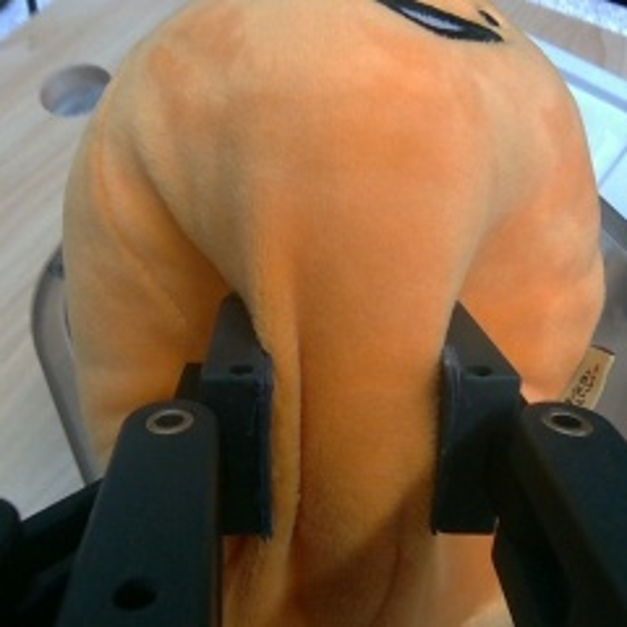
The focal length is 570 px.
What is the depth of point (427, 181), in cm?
8.1
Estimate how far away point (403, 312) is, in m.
0.082
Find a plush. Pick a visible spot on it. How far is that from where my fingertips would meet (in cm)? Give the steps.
Where the fingertips would meet: pixel (330, 351), depth ≈ 11.4 cm
Plush: pixel (333, 160), depth ≈ 8.0 cm
Ahead = object depth - fingertip depth = 8.0 - 11.4 = -3.4 cm
Right of the fingertips ≈ -0.2 cm
Down from the fingertips ≈ -2.9 cm
Total distance = sqrt(ahead^2 + right^2 + down^2) = sqrt((-3.4)^2 + (-0.2)^2 + (-2.9)^2) = 4.5 cm
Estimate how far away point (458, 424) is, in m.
0.079
